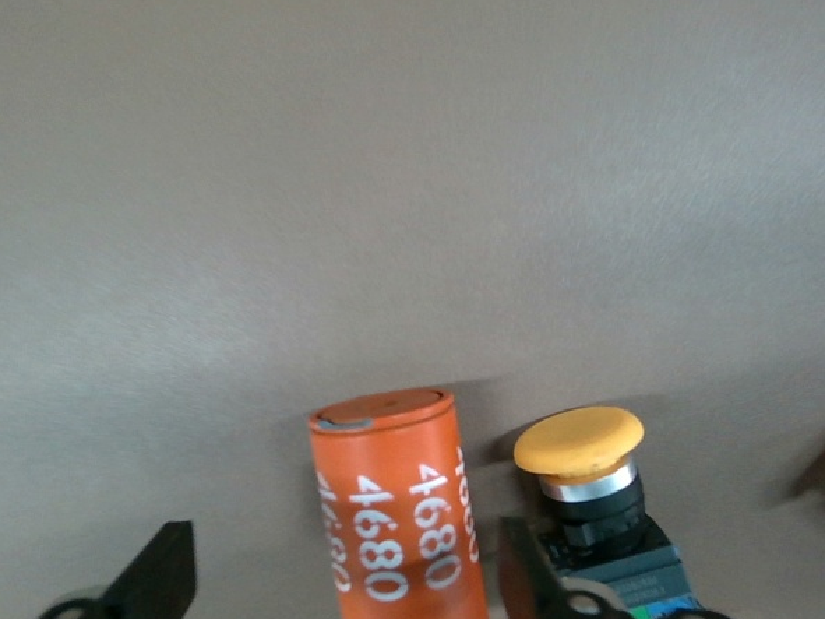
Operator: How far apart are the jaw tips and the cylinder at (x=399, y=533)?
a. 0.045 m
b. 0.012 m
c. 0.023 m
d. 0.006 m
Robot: c.
